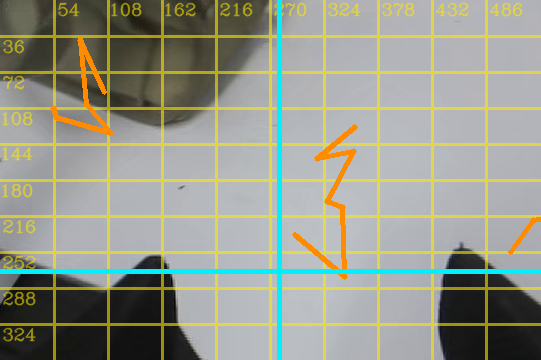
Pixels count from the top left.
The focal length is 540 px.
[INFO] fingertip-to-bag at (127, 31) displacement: Left 0.126 m / up 0.013 m / forward 0.307 m
